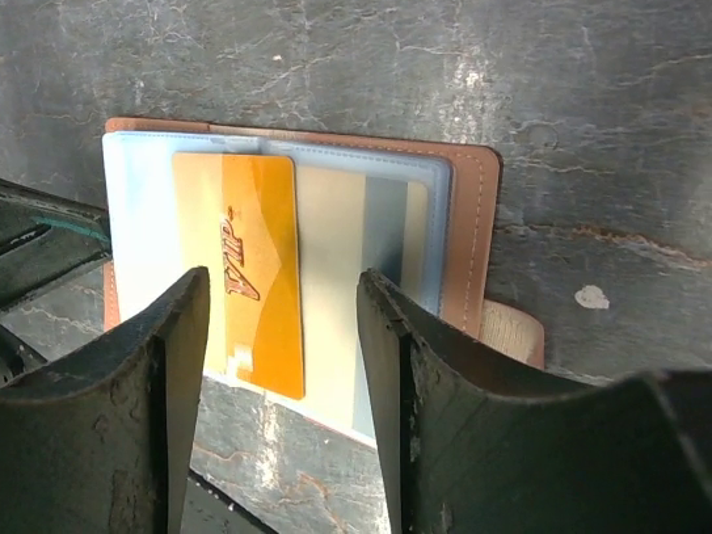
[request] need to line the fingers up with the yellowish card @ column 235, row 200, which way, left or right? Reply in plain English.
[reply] The lateral correction needed for the yellowish card is to the left.
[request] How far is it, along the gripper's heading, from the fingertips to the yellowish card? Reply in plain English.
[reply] Ignoring sideways offset, the yellowish card is ahead of the fingertips along the gripper's axis by 0.035 meters.
